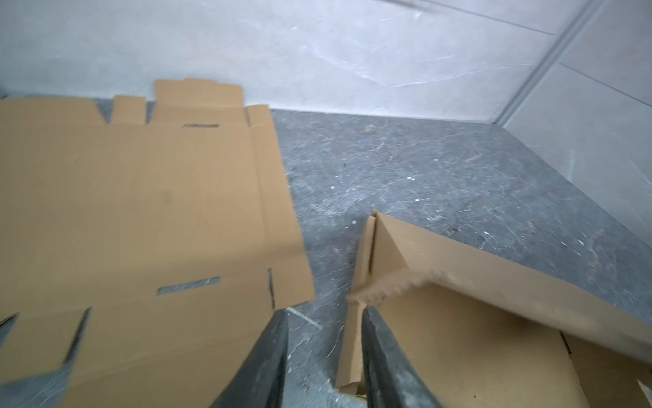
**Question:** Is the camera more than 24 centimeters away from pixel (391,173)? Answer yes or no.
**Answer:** yes

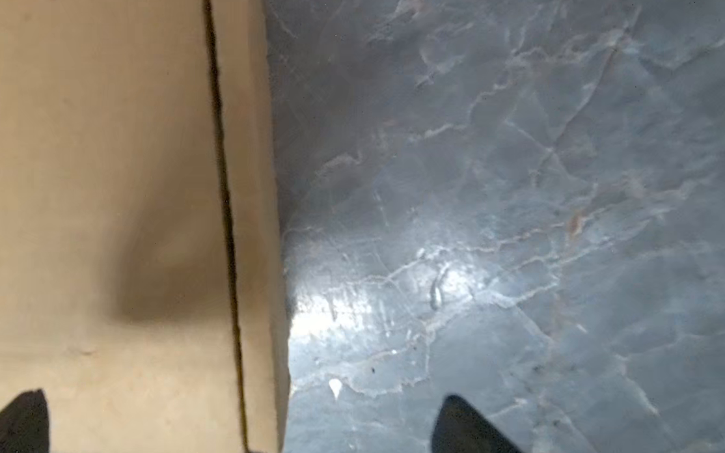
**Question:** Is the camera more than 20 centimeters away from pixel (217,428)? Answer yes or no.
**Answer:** no

